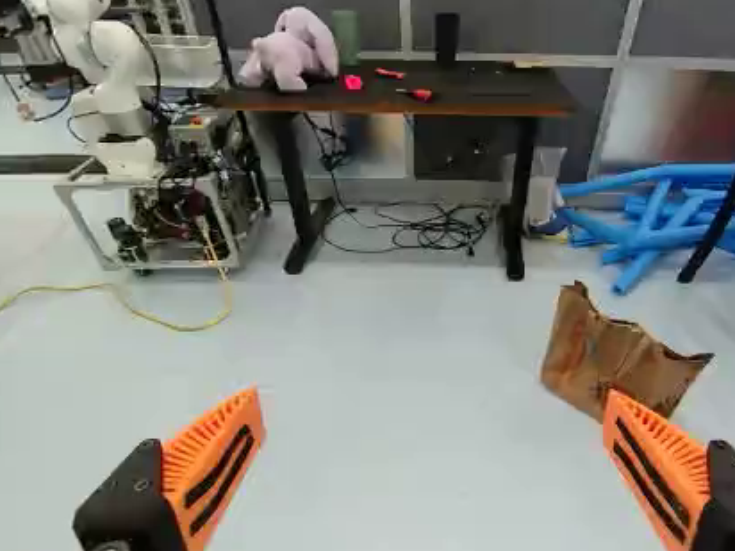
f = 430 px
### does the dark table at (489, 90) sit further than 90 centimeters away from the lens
Yes

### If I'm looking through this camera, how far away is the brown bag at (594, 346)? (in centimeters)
102.2 centimeters

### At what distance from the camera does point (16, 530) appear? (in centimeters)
102.7 centimeters

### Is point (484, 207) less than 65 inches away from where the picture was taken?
No

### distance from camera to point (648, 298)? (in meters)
1.453 meters

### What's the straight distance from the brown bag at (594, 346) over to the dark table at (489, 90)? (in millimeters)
912 millimeters

